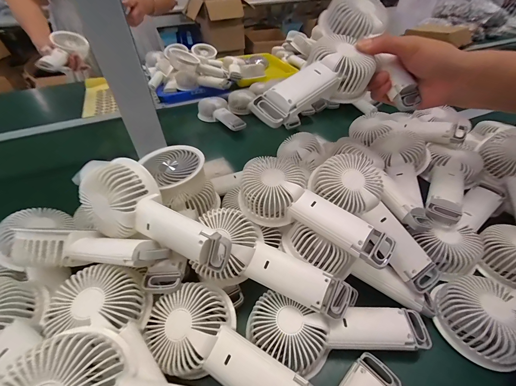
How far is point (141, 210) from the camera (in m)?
0.233
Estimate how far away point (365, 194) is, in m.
0.269
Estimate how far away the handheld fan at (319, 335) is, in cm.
24.6
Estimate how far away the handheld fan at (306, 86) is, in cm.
28.1
